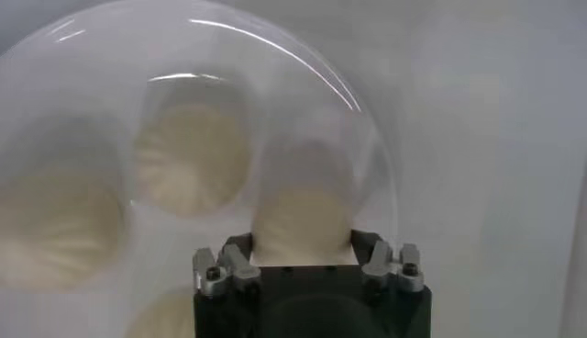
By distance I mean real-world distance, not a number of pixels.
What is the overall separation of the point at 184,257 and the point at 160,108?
0.115 meters

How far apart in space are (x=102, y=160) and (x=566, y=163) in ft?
1.364

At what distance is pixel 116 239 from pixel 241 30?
0.583 feet

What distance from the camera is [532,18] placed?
0.280 metres

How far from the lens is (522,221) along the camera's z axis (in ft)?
0.953

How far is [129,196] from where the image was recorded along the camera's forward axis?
8.85 inches

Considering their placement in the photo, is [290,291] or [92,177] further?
[92,177]

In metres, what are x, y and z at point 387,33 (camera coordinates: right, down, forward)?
(0.079, -0.120, 0.257)

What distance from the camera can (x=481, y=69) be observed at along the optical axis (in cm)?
27.4

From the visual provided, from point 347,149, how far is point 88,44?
0.647ft

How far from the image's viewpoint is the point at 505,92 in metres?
0.280

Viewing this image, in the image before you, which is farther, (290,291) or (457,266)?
(457,266)

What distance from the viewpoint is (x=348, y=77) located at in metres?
0.253

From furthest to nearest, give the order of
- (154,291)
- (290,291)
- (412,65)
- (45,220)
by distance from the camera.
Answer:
(412,65), (154,291), (45,220), (290,291)

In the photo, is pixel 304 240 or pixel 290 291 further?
pixel 304 240

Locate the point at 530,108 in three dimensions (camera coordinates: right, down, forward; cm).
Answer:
(22.4, -6.2, 28.5)

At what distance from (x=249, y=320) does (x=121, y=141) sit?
16.6cm

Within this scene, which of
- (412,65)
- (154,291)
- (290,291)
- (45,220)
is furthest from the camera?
(412,65)

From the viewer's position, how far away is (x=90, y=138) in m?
0.216

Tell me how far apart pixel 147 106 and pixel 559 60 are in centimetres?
37.4

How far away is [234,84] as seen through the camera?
22.9 centimetres

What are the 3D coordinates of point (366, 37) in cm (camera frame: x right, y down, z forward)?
(6.0, -11.6, 25.4)

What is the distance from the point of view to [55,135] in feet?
0.685
